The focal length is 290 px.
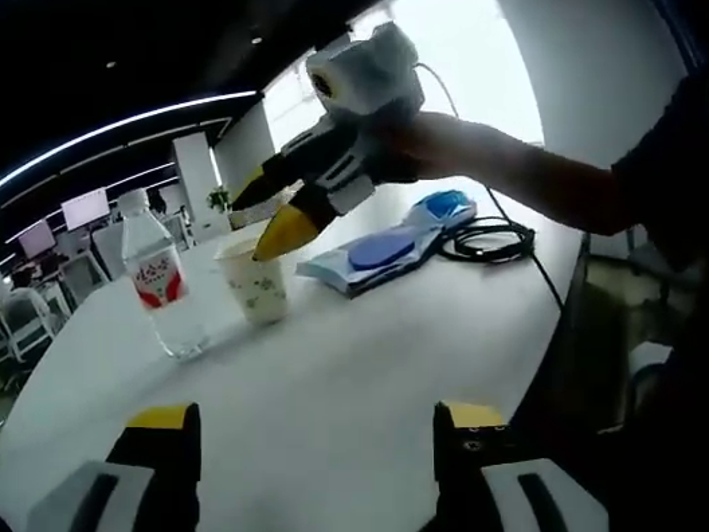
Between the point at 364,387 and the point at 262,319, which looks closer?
the point at 364,387

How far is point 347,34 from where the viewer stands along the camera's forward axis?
254.3 cm

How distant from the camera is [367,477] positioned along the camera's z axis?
11.3 cm

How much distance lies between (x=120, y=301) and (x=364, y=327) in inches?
25.40

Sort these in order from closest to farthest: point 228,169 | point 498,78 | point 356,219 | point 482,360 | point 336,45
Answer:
point 482,360
point 356,219
point 498,78
point 336,45
point 228,169

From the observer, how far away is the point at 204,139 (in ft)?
16.81

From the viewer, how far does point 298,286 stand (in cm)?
37.2

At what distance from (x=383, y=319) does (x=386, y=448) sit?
0.14m

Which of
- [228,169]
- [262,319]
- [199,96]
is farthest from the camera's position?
[228,169]

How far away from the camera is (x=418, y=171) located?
0.760 ft

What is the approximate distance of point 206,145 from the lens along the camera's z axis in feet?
16.95

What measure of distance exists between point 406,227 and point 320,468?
38.2cm

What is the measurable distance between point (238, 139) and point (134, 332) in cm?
602.6

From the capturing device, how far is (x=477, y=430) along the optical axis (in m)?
0.08

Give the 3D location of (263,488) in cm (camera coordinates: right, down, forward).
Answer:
(-4.4, 11.7, 11.0)

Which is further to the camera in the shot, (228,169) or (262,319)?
(228,169)

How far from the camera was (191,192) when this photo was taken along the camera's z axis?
4992 mm

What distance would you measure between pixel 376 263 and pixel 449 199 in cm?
23.8

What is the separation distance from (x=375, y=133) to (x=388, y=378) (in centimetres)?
17.4

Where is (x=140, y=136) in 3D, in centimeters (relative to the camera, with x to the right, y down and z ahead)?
(-391.8, -250.8, 379.7)

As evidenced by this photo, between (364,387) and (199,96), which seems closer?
(364,387)

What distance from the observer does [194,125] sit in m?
4.60

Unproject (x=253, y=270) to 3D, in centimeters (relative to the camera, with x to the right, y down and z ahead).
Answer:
(-9.6, 0.4, 26.0)
